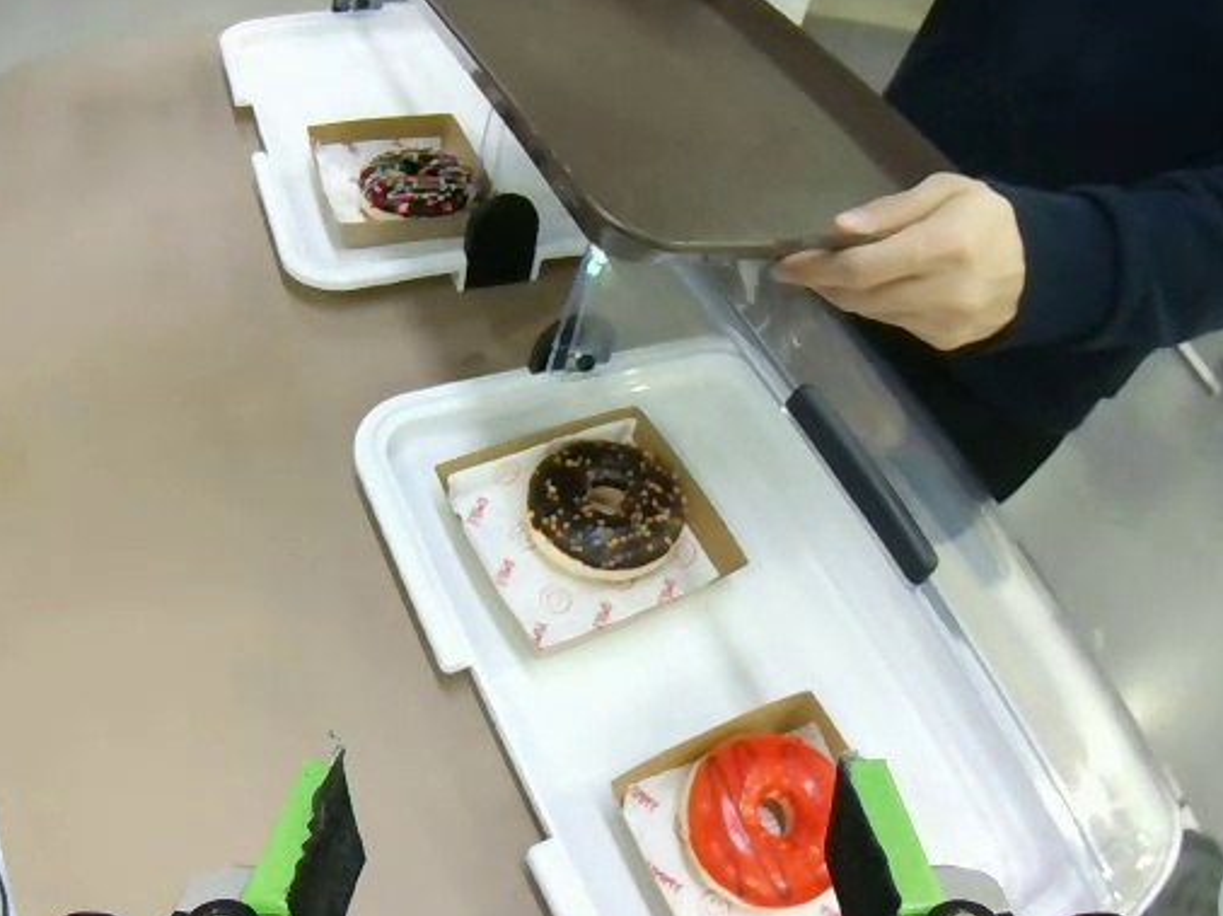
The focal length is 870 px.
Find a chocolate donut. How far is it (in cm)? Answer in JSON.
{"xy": [607, 503], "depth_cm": 50.7}
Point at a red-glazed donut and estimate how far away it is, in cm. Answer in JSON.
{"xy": [757, 777], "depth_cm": 42.3}
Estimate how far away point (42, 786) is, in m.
0.38
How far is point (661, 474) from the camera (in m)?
0.52
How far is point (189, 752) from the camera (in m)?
0.41
